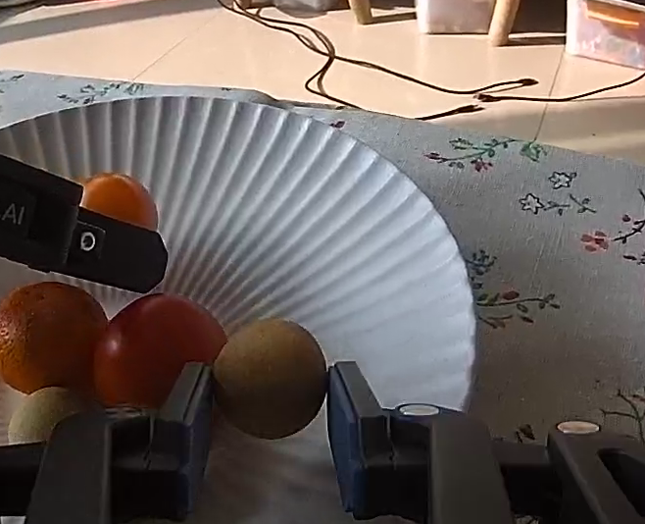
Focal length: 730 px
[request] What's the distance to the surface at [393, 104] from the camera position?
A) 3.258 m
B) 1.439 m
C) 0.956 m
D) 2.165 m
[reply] C) 0.956 m
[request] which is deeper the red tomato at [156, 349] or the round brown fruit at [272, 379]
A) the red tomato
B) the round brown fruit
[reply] A) the red tomato
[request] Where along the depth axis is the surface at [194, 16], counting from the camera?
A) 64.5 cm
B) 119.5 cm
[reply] B) 119.5 cm
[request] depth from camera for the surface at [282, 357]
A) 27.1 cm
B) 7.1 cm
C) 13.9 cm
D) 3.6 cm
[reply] C) 13.9 cm
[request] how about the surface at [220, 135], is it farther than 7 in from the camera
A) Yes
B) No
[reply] A) Yes
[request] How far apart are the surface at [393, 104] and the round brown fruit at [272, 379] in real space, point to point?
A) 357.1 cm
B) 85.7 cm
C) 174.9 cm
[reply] B) 85.7 cm
